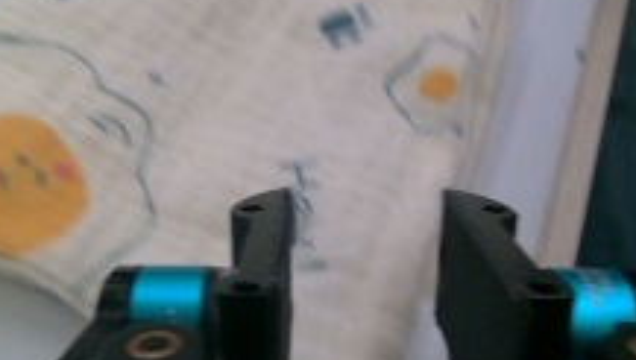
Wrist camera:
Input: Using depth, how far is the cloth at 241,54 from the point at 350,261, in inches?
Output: approx 3.2 inches
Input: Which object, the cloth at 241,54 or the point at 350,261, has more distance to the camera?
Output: It's the cloth at 241,54.
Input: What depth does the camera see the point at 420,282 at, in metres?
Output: It's 0.140 metres away.
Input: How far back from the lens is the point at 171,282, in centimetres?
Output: Close to 7.8 centimetres.
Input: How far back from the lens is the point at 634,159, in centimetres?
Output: Maybe 30.3 centimetres.
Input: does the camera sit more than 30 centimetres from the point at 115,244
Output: No.
